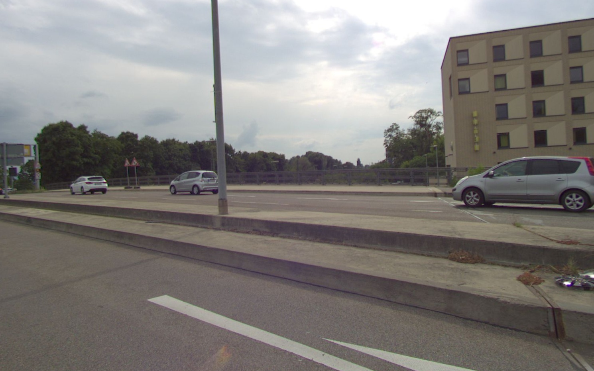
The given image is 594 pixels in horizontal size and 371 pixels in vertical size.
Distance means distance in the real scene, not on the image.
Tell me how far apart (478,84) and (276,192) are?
25.3 m

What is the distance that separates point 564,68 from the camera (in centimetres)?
3671

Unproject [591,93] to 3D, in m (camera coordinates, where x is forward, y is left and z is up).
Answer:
(36.24, -26.62, 8.15)

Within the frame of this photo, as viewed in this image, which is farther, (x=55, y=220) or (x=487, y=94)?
(x=487, y=94)

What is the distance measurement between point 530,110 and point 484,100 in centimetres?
398

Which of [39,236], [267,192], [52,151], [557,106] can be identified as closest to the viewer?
[39,236]

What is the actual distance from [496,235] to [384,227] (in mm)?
1640

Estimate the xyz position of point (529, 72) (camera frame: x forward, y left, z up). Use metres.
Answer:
(37.47, -21.80, 10.35)

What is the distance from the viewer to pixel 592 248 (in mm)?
4564

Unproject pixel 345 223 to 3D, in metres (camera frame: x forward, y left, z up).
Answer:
(7.14, -0.87, -0.65)

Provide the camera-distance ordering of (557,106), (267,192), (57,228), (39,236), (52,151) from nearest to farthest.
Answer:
(39,236), (57,228), (267,192), (557,106), (52,151)

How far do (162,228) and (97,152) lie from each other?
243 ft

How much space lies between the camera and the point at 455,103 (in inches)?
1548

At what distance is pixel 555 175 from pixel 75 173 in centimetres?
7542

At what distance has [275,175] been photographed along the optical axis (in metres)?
31.2

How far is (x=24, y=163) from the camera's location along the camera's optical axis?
72.4 ft

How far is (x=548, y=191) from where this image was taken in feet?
36.6

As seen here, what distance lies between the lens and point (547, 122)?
122 ft

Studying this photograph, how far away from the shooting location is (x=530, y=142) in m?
37.7

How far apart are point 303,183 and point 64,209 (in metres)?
17.3

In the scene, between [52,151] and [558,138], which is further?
[52,151]

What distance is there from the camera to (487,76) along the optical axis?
38.4 m

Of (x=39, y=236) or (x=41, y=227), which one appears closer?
(x=39, y=236)
